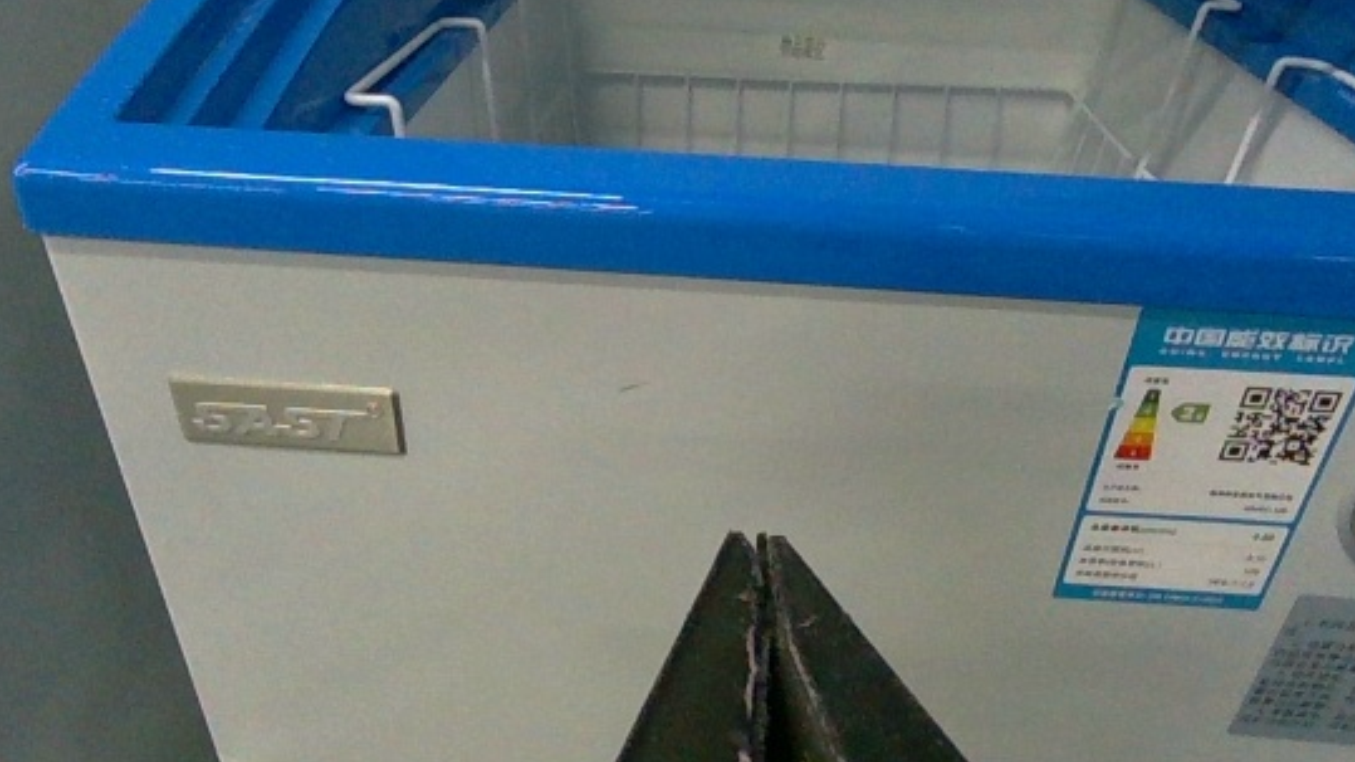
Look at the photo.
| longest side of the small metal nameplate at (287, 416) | 6.8 centimeters |
